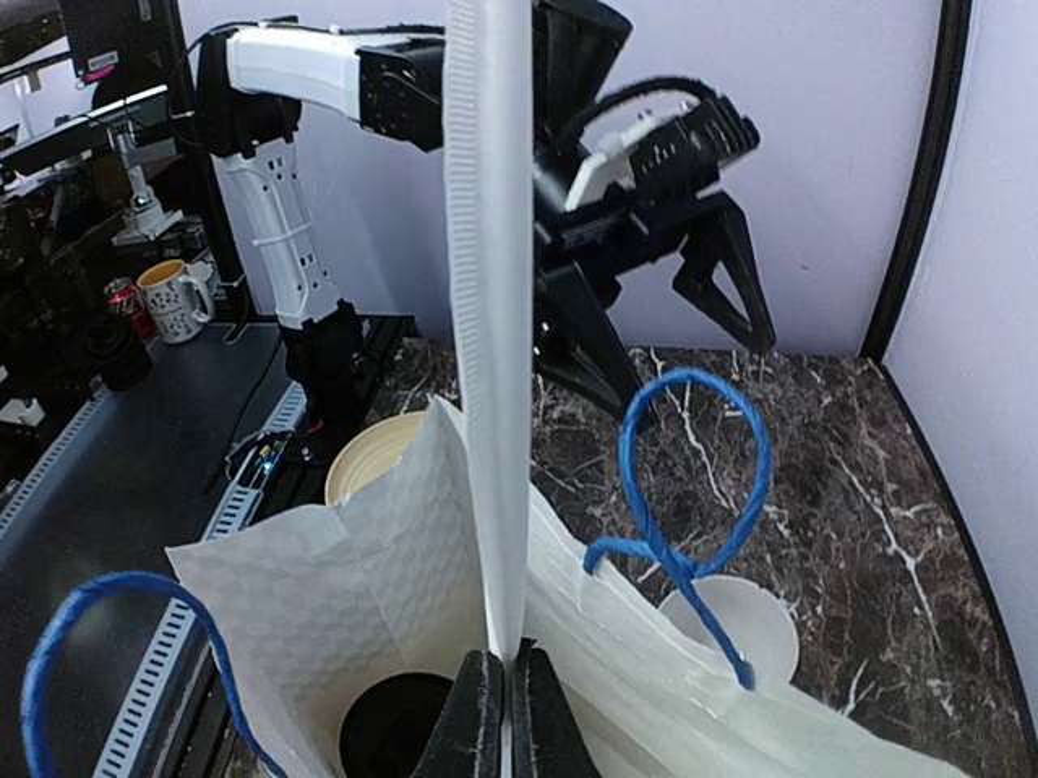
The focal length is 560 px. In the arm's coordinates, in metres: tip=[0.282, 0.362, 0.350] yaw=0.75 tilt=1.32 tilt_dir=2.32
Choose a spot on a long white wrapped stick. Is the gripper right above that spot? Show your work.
Long white wrapped stick: pixel (490, 324)
Going straight down, the gripper lands at: (506, 671)
Error right in the picture ≈ -0.001 m
Error up in the picture ≈ 0.023 m
Picture right, in the arm's axes = (cos(yaw), sin(yaw)) = (cos(0.75), sin(0.75)) = (0.732, 0.682)
Picture up, in the arm's axes = (-sin(yaw), cos(yaw)) = (-0.682, 0.732)
Move = error right * picture right + error up * picture up = -0.001 * (0.732, 0.682) + 0.023 * (-0.682, 0.732) = (-0.016, 0.016) m
Target = tip + move = (0.282, 0.362) + (-0.016, 0.016) = (0.266, 0.378) m
Length of the move = sqrt((-0.016)^2 + 0.016^2) = 0.023 m
Lined up (within 0.02 m)? 0.023 >= 0.02, so no
